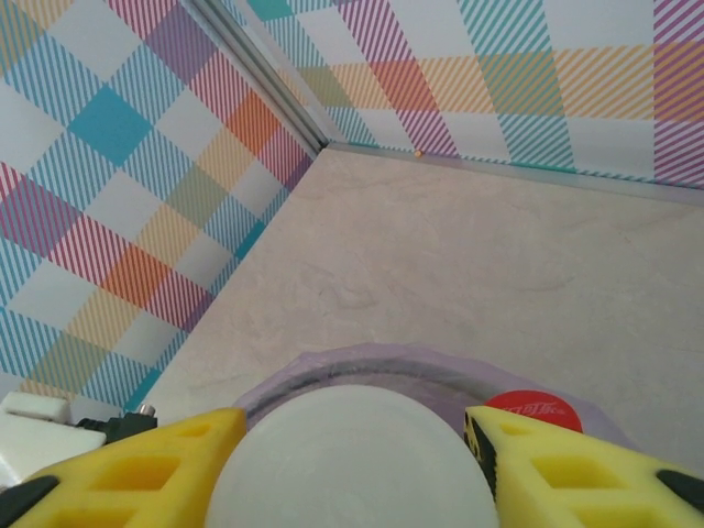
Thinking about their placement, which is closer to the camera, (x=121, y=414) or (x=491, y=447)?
(x=491, y=447)

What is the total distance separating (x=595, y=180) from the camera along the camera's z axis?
0.526 metres

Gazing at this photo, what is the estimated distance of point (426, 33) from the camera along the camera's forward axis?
1.642ft

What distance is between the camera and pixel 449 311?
527 millimetres

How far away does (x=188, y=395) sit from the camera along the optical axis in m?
0.696

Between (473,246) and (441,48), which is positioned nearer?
(441,48)

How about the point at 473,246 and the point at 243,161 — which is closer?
the point at 473,246

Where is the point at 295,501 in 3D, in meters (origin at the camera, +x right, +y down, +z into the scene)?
(-0.008, 0.036, 0.065)

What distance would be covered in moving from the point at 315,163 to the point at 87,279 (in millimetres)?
447

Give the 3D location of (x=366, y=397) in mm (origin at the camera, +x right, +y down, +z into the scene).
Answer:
(3, 23, 75)

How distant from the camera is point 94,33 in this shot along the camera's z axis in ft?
1.982

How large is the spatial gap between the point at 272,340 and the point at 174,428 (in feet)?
1.942

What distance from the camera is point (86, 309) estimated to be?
0.696 m

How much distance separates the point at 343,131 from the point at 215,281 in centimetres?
38.1

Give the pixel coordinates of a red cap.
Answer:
[534,413]

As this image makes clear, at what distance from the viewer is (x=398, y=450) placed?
0.224ft

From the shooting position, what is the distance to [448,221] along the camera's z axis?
60.0cm

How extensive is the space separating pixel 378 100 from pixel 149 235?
443mm
